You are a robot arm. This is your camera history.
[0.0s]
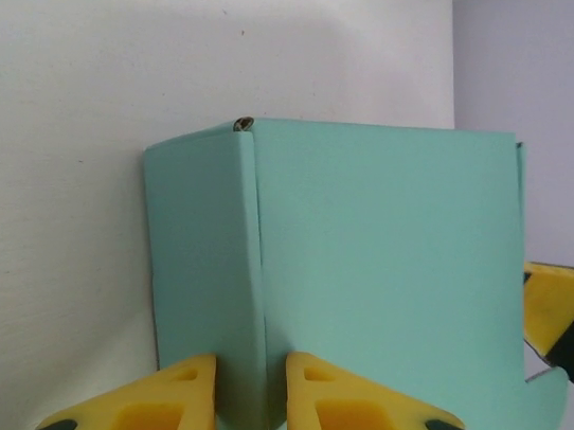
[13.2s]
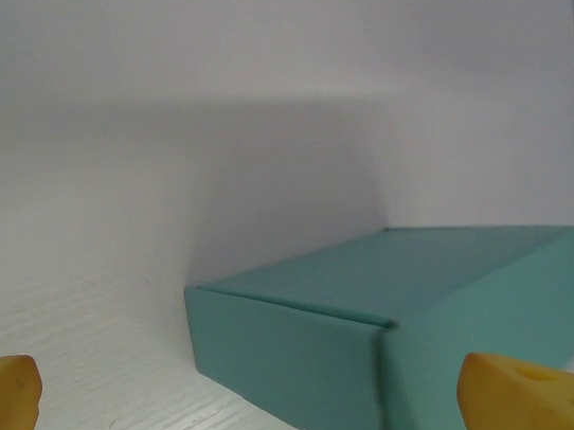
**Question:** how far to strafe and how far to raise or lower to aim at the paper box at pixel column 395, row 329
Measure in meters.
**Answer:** 0.038 metres right and 0.003 metres up

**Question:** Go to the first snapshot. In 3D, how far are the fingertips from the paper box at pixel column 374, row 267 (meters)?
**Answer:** 0.040 metres

